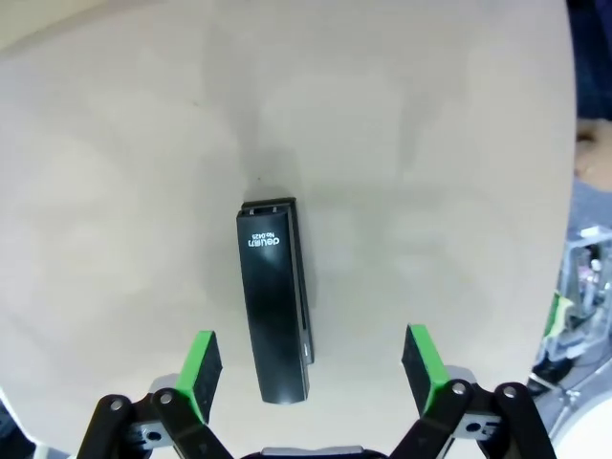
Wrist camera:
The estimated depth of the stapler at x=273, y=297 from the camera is 17.6 cm.
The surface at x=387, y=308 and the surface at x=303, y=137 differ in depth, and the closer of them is the surface at x=303, y=137.
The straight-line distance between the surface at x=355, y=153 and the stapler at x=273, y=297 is 9.4 cm.
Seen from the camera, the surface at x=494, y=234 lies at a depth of 21.0 cm.
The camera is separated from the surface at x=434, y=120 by 19.0 cm.
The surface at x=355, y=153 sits 19.8 cm from the camera.
